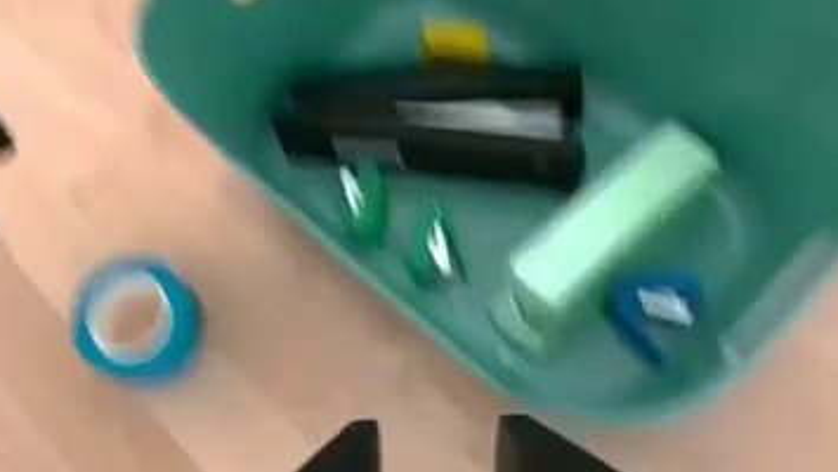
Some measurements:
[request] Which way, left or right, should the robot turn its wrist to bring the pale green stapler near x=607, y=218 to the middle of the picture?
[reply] right
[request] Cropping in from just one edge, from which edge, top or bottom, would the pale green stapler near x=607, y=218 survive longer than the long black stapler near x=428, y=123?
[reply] top
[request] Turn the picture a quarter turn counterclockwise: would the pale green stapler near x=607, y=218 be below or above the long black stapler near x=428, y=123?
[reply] above
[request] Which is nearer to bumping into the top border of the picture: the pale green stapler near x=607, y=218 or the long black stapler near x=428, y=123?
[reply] the long black stapler
